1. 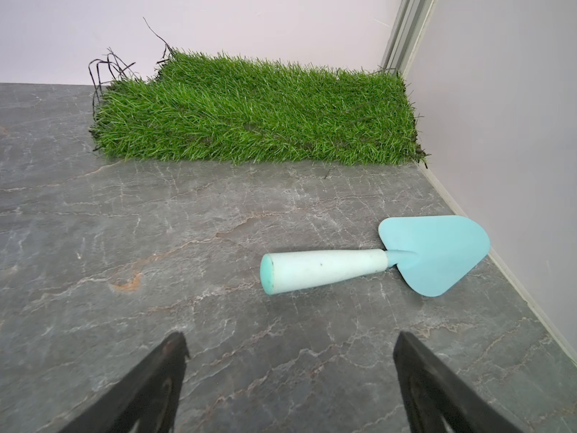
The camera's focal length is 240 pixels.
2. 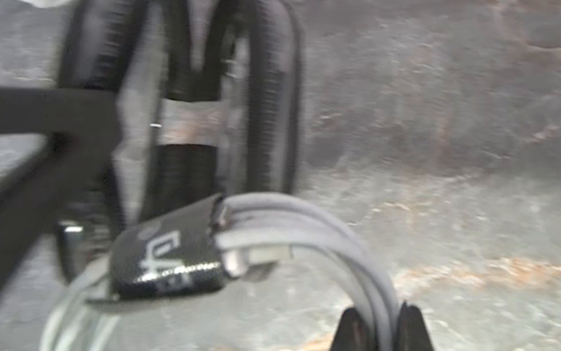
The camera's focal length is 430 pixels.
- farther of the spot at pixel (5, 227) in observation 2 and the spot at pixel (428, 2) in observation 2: the spot at pixel (428, 2) in observation 2
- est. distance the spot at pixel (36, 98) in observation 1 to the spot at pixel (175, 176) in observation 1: 242 mm
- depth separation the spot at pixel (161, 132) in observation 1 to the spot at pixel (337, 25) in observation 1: 120 mm
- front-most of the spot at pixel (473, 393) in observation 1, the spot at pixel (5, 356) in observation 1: the spot at pixel (473, 393) in observation 1
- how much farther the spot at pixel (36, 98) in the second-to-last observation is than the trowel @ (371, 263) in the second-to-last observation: 115 mm
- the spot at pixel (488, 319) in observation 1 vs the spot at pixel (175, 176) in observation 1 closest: the spot at pixel (488, 319) in observation 1
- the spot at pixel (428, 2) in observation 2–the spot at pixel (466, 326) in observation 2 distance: 128 mm
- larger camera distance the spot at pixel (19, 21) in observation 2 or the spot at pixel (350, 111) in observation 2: the spot at pixel (19, 21) in observation 2
